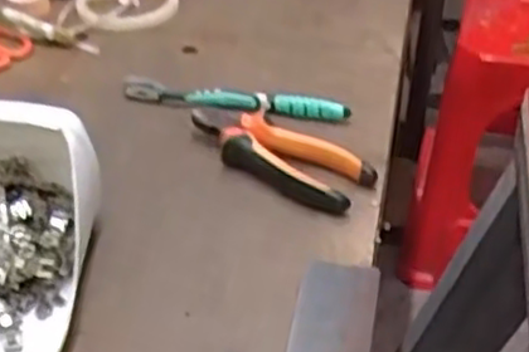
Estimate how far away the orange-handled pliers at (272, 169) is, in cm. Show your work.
Opposite edges: (191, 111), (371, 188)
Real size across the line of sight ≈ 14.8 cm
Apparent size = sqrt((371 - 191)^2 + (188 - 111)^2) = 196 px
Focal length ≈ 850 px
Depth = focal length * real size / apparent size = 850 * 14.8 / 196 = 64.2 cm
